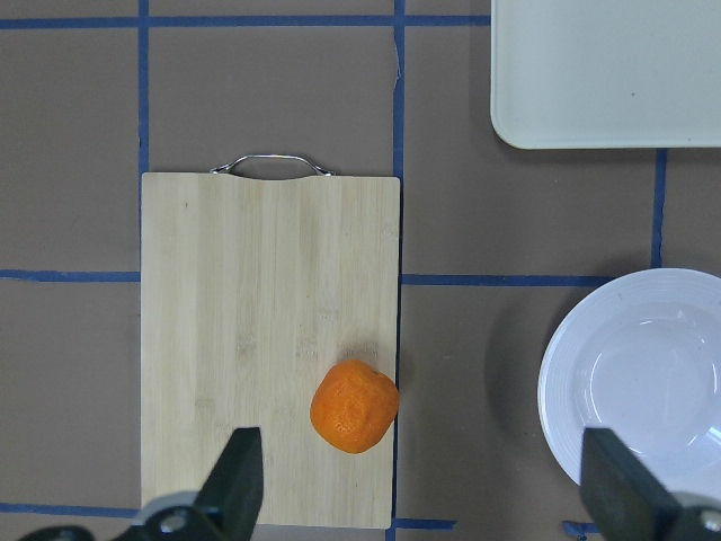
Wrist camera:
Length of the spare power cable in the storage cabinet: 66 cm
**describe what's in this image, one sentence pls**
An orange citrus fruit sits on a light wooden cutting board with a metal handle, next to a round white dish and a white tray on a grey-brown surface marked with blue tape, with two dark gripper fingers at the bottom.

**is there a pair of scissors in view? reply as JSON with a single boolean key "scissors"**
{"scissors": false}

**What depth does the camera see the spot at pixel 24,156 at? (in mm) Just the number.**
499

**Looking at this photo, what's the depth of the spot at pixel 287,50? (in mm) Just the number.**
483

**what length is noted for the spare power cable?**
The spare power cable is noted as 66 cm long.

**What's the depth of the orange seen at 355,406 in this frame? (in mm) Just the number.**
428

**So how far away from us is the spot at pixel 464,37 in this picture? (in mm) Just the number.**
477

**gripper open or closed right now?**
The gripper is open.

